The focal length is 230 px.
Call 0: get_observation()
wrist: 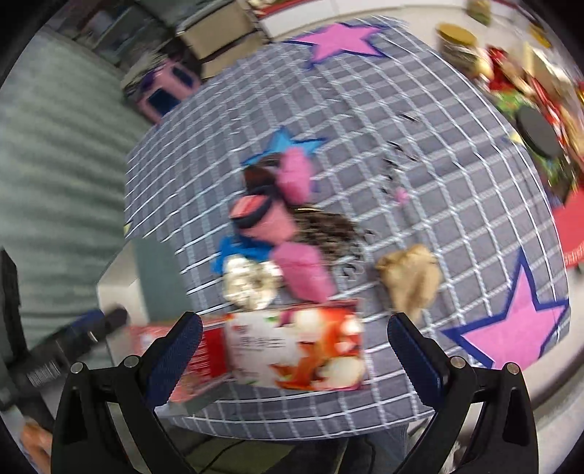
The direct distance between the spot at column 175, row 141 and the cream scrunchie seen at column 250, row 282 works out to 0.375 m.
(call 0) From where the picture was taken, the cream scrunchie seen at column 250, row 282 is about 0.236 m away.
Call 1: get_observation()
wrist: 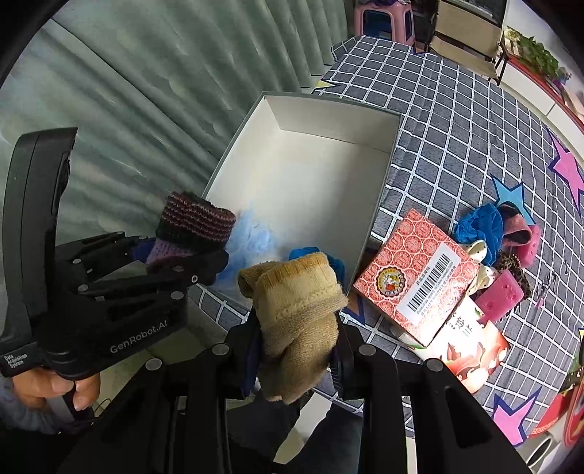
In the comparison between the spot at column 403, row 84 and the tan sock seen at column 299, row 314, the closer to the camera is the tan sock seen at column 299, row 314.
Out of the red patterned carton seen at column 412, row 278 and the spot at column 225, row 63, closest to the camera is the red patterned carton seen at column 412, row 278.
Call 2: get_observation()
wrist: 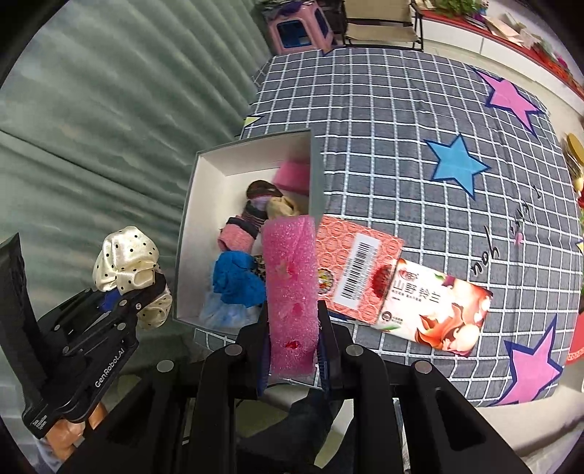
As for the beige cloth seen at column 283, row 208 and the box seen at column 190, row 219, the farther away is the box.
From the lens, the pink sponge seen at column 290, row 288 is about 0.082 m away.
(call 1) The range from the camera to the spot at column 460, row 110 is 0.288 m.
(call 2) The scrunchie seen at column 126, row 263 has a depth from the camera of 0.138 m.
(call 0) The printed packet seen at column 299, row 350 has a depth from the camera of 0.203 m.
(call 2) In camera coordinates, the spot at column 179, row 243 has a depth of 0.312 m.
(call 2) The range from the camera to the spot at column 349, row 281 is 0.181 m.
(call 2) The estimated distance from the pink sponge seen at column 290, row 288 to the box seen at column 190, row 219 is 0.306 m.
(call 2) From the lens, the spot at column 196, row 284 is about 0.346 m away.
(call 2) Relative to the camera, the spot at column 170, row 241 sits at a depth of 0.850 m.
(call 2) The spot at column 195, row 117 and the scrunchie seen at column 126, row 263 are 0.924 m apart.
